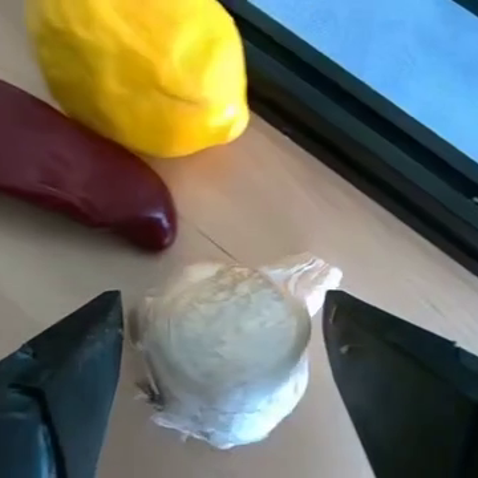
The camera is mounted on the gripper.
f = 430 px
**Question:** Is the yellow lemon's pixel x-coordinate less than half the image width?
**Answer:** yes

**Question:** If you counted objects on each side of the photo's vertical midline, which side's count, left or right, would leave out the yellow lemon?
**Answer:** right

